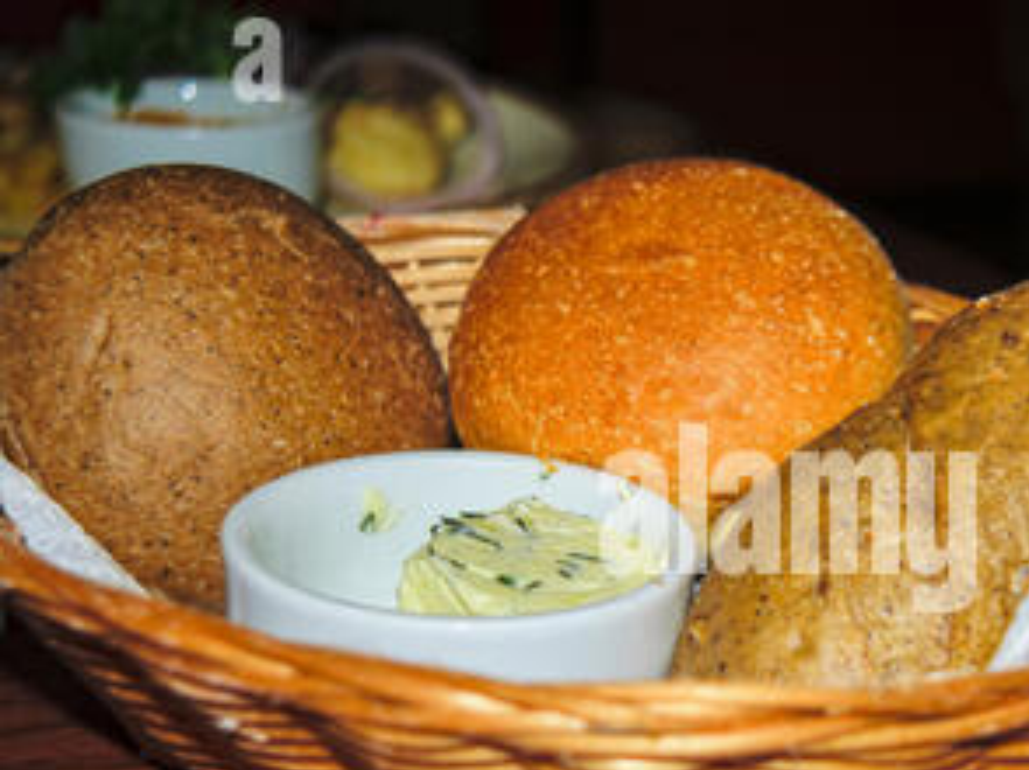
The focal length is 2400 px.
Input: Let me know the depth of the white ramekin at [362, 568]. (Unit: cm)
Output: 40.1 centimeters
Input: Please report the distance between the lens and the crusty bread loaf at [1023, 495]. (Unit: cm)
Output: 36.7 centimeters
Input: Estimate, in the real 3D scene, the distance from the blurred bowl in background at [190, 134] to the golden round bun at [677, 320]. (Unit: cm)
Output: 18.4 centimeters
Input: Which of the two, the golden round bun at [677, 320] or the blurred bowl in background, is further from the camera?
Output: The blurred bowl in background
Input: From the camera's point of view, is point [845, 712] more than 10 centimeters away? Reply YES or NO.
Output: YES
